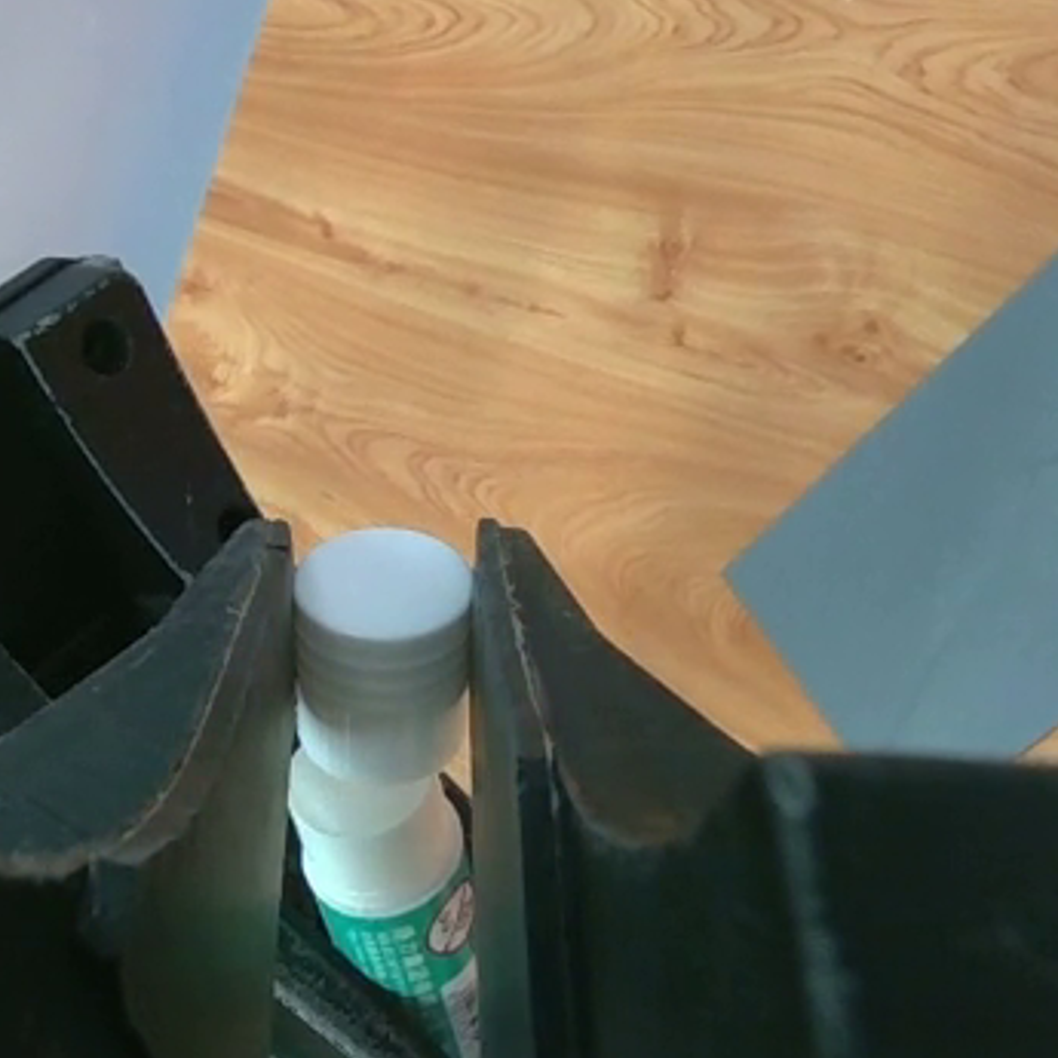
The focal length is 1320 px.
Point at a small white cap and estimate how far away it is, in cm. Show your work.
Position in the image: (384, 578)
Endpoints: (383, 529), (383, 780)
Size in pixels = 780 - 529 = 251 px
True size ≈ 2.7 cm
Distance from the camera = focal length * true size / size in pixels = 1320 * 2.7 / 251 = 14.2 cm
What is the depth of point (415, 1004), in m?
0.16
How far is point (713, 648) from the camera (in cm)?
48.1
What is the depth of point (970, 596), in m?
0.42
